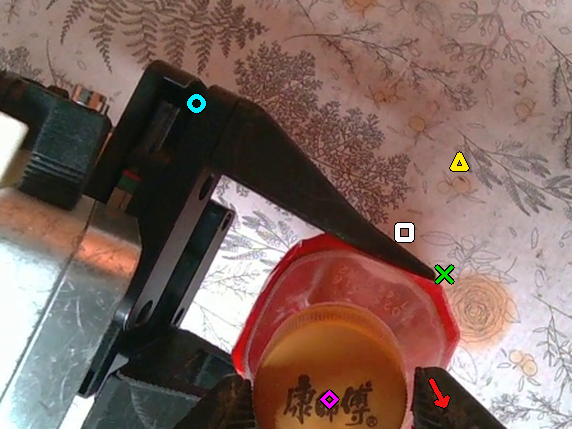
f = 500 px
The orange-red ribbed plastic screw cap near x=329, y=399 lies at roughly 8.9 cm from the camera.
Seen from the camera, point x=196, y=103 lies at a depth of 13.7 cm.
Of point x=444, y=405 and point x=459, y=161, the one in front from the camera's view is point x=444, y=405.
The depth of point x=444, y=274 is 30.0 cm.
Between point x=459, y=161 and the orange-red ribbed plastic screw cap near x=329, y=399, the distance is 24.7 cm.
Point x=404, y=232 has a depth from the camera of 30.6 cm.
